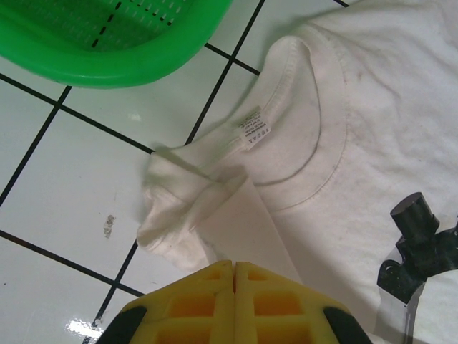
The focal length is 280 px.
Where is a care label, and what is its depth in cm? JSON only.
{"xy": [253, 129], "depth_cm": 23.4}
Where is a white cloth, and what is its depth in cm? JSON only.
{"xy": [355, 92], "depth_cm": 25.2}
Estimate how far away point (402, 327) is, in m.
0.241
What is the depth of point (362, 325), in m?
0.236
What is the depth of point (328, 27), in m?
0.253
